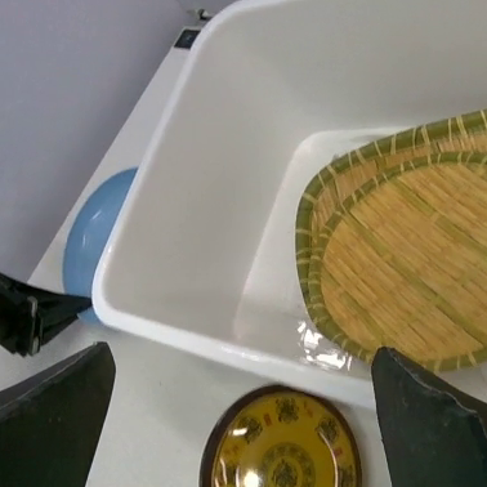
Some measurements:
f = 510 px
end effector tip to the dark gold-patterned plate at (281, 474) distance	12 inches
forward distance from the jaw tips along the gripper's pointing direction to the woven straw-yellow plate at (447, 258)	7 inches
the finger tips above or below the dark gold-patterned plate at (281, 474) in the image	above
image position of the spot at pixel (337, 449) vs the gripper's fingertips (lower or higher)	lower
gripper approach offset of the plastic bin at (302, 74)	14 inches
